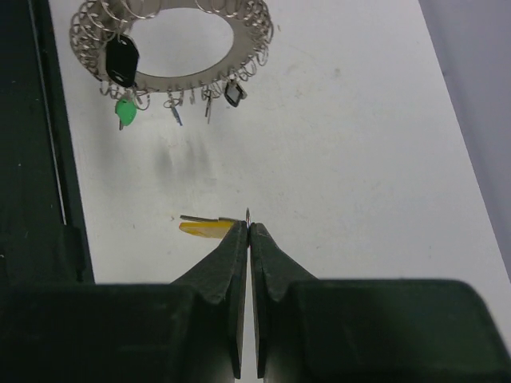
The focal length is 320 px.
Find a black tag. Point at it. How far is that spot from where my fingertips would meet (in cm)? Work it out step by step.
Where the fingertips would meet: pixel (247, 230), depth ≈ 14.9 cm
Black tag: pixel (123, 55), depth ≈ 22.0 cm
Forward = object depth - fingertip depth = 22.0 - 14.9 = 7.1 cm
Right of the fingertips ≈ -8.9 cm
Down from the fingertips ≈ -11.4 cm
Distance = √(forward² + right² + down²) = √(7.1² + (-8.9)² + (-11.4)²) = 16.1 cm
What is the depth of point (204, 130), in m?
0.467
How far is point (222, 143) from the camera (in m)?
0.472
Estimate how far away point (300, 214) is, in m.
0.489
